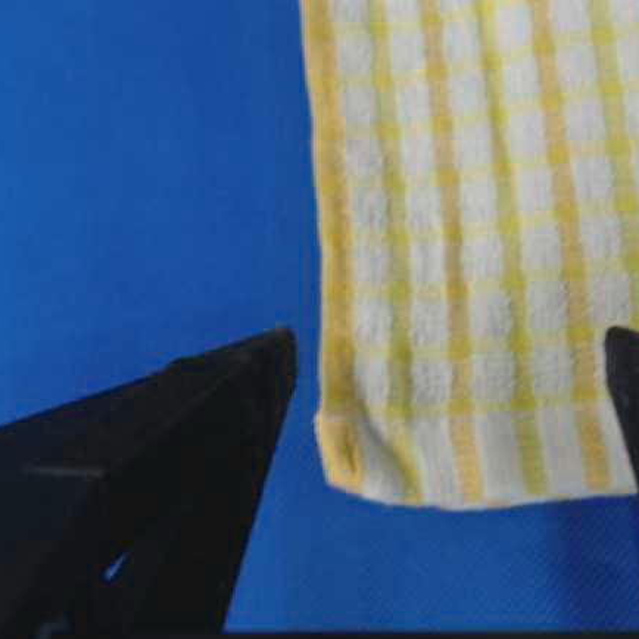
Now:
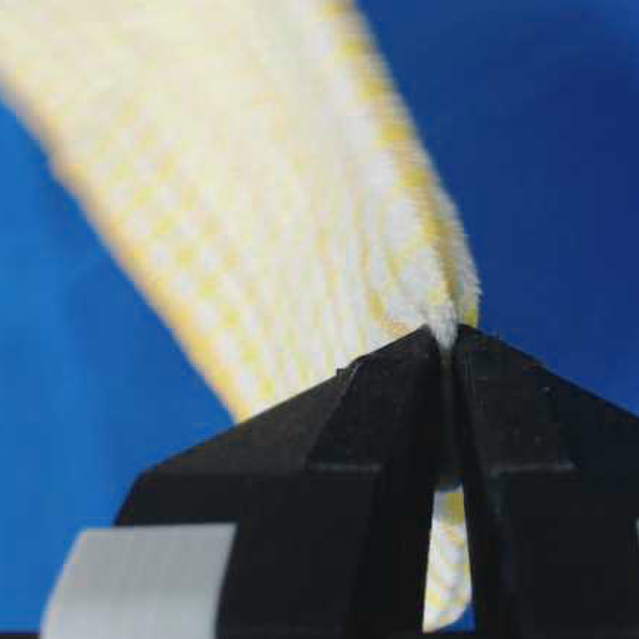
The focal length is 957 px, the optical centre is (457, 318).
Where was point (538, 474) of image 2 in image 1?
on the gripper
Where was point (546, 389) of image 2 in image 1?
on the gripper
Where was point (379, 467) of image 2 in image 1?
on the gripper
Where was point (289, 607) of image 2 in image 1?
on the gripper
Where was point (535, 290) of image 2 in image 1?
out of view
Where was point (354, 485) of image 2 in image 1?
on the gripper
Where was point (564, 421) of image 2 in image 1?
on the gripper
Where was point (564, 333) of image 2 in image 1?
out of view
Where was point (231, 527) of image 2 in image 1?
on the gripper
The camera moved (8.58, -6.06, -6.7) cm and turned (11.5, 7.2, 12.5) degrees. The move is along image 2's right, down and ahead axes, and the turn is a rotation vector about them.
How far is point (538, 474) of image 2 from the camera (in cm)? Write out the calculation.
In image 1: it moves with the camera, so can't triangulate
Estimated depth ≈ 8.9 cm
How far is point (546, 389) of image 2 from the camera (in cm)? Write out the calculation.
In image 1: it moves with the camera, so can't triangulate
Estimated depth ≈ 11.6 cm
